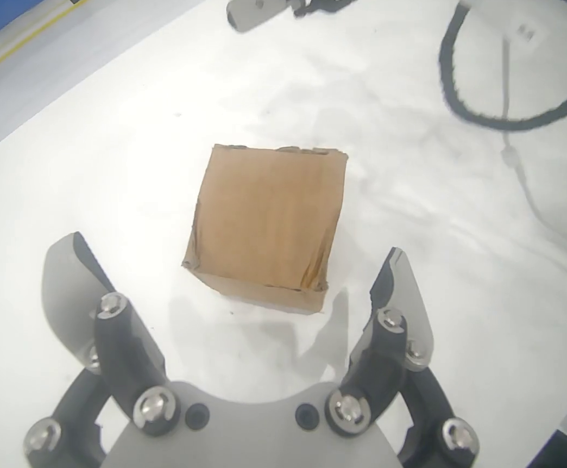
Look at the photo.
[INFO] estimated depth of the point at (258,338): 7.6 inches.
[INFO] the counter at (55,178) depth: 10.7 inches.
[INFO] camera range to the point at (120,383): 2.5 inches.
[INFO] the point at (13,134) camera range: 12.4 inches.
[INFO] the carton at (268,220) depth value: 5.2 inches.
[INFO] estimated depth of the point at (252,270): 4.9 inches.
